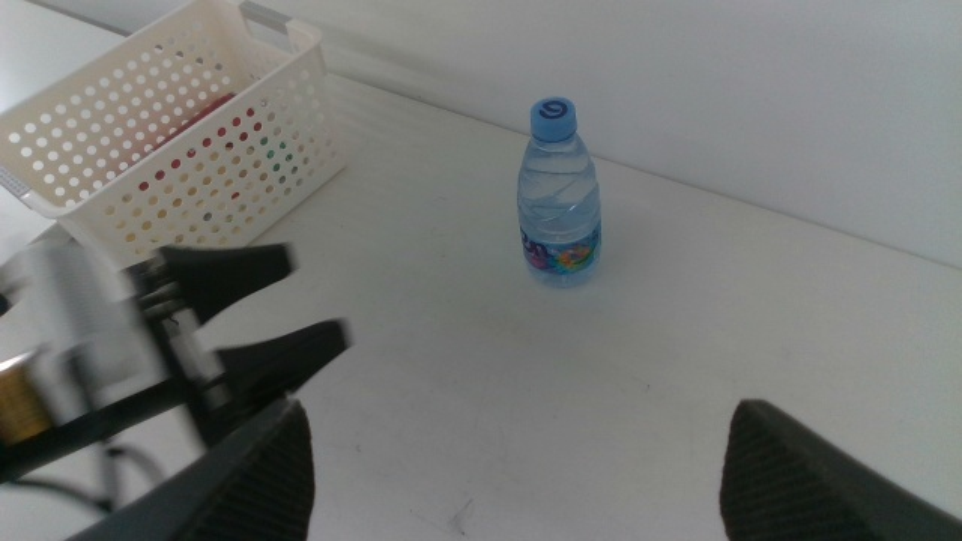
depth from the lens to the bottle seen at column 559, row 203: 19.3 in.
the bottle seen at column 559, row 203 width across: 2.4 in.
